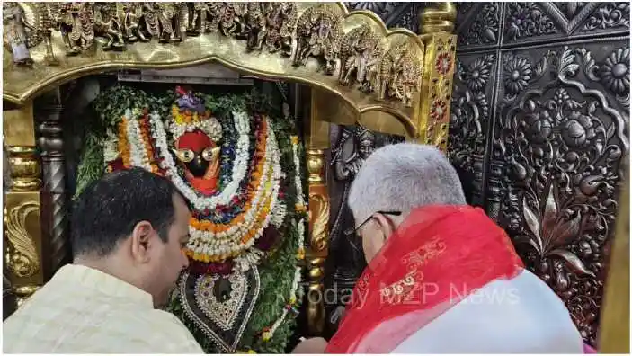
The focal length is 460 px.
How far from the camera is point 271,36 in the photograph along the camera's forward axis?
1.31 m

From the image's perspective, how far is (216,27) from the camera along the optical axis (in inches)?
49.7

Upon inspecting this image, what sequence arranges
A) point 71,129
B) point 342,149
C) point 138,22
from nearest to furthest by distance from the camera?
point 138,22 < point 71,129 < point 342,149

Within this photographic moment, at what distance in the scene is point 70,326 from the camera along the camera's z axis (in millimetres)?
774

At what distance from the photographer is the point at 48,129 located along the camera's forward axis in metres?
1.61

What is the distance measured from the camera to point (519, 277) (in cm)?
94

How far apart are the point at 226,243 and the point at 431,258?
983 mm

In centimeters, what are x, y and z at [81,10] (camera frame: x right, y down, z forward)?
(-59, -42, 114)

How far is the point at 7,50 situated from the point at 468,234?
3.83 ft

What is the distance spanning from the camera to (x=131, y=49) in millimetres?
1222

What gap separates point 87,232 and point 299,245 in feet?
3.57

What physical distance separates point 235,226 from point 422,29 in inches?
38.4

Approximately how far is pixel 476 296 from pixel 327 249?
1116mm

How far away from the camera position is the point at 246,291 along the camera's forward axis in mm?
1858

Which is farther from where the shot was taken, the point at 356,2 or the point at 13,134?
the point at 356,2

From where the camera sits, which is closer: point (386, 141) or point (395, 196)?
point (395, 196)

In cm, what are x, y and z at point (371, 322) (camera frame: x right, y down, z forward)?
(12, 31, 97)

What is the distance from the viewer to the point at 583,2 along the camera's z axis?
1.32 m

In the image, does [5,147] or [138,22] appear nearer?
[138,22]

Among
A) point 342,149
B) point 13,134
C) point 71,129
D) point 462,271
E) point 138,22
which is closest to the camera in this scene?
point 462,271

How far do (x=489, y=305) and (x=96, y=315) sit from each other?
28.2 inches

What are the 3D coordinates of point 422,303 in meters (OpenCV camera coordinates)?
(0.21, 0.25, 0.91)

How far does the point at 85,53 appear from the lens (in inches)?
46.7
